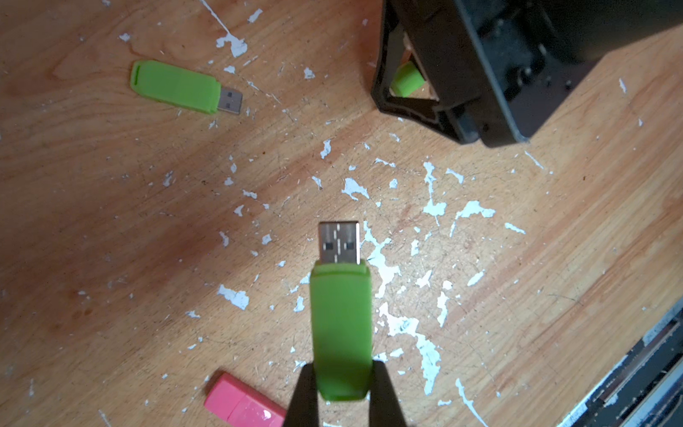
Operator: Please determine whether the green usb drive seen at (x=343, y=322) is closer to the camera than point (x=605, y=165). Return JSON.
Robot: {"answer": true}
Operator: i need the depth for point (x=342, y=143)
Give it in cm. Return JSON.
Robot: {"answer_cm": 18.1}
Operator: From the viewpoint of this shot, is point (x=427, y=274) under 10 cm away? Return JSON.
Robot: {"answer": false}
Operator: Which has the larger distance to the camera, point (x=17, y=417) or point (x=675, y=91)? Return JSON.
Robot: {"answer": "point (x=675, y=91)"}
